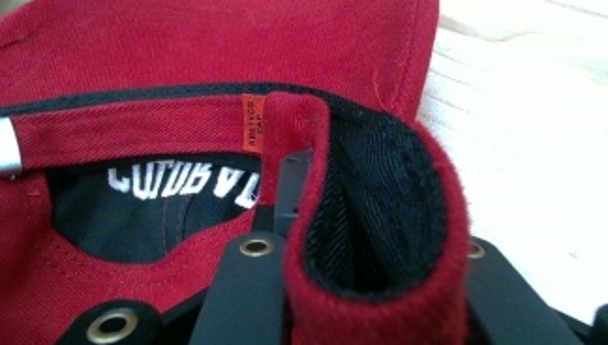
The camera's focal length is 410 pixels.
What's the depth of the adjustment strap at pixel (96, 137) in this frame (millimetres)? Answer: 120
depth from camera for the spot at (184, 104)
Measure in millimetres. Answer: 120
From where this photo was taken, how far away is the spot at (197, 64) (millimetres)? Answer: 158
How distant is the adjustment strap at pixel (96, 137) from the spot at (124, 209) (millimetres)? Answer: 26
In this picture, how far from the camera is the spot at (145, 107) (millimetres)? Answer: 119
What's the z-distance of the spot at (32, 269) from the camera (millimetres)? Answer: 124
